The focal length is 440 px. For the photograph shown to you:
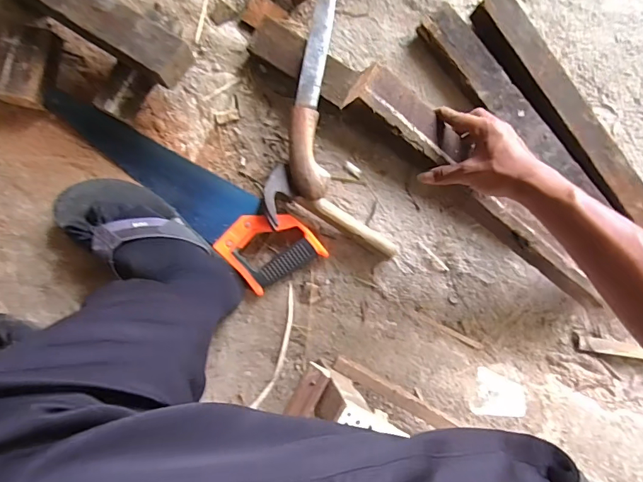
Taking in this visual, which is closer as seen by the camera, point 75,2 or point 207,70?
point 75,2

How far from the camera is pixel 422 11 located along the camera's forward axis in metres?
0.72

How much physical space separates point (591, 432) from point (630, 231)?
462 mm

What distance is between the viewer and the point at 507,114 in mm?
670

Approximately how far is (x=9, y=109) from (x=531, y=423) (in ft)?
2.94

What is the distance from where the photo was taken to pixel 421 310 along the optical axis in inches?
26.93

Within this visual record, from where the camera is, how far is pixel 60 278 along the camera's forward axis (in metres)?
0.63

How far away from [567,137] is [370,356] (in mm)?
463

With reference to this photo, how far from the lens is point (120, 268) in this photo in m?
0.57

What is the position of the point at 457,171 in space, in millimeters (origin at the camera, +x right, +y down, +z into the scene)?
(154, -79, 481)

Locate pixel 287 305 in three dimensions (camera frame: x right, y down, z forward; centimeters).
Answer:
(-5.1, 9.7, 66.9)

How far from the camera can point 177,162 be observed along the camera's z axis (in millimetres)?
654

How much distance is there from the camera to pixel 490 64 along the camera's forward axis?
67.6 centimetres

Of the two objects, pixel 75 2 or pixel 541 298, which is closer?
pixel 75 2

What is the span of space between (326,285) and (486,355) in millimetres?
275

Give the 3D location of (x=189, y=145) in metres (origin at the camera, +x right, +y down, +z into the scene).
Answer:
(-0.196, -0.143, 0.665)

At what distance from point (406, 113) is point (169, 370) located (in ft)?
1.19

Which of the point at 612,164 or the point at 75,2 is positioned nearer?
the point at 75,2

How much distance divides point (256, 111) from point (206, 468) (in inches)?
21.98

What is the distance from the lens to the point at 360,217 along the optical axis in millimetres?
688

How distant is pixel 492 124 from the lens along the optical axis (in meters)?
0.46
